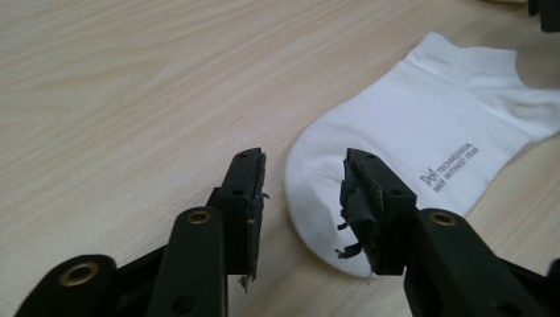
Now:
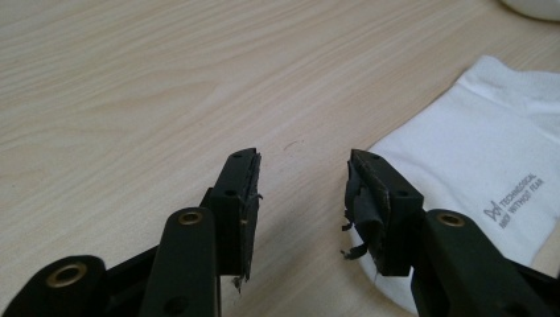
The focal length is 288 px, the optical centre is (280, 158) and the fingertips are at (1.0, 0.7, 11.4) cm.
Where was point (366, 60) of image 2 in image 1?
[318, 38]
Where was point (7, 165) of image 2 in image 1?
out of view
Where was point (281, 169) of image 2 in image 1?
[227, 143]
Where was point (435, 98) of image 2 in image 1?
[383, 73]
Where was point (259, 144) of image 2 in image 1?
[205, 119]
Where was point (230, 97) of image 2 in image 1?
[179, 74]
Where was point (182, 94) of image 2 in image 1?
[130, 72]
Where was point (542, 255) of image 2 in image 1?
[471, 216]
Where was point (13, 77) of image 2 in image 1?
out of view
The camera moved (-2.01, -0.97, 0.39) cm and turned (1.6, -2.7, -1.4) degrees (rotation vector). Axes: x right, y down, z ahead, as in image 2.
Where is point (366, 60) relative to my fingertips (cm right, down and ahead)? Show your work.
Same point in image 1: (318, 38)
Lens distortion: small
Corrected for the turn = (318, 38) rotated by (-1.6, 2.7, 1.4) degrees = (334, 48)
Shift in x = 334 − 366 = -32 px
Pixels from centre = 334 − 280 = 54 px
Depth = (focal length × move right − pixels from centre × move ahead) / shift = (288 × (-2.01) − 54 × 0.39) / (-32) = (-578.88 − 21.06) / (-32) = -599.94 / (-32) = 18.7 cm
Right of the camera = (x − centre x) × depth / focal length = (366 − 280) × 18.7 / 288 = 5.6 cm
Down from the camera = (y − centre y) × depth / focal length = (60 − 158) × 18.7 / 288 = -6.4 cm
From the fingertips = (right, down, depth) − fingertips = (5.6, -6.4, 18.7) − (1.0, 0.7, 11.4) = (4.6, -7.1, 7.3) cm
Would the fingertips close on that exact spot? no
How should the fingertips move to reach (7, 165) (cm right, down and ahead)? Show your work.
Same point in image 1: out of view, so can't triangulate
Depth by eye ≈ 13.2 cm
Right of the camera ≈ -12.7 cm
Down from the camera ≈ 0.3 cm
From the fingertips = (right, down, depth) − fingertips = (-12.7, 0.3, 13.2) − (1.0, 0.7, 11.4) = (-13.7, -0.4, 1.8) cm
Would the fingertips close on that exact spot? no
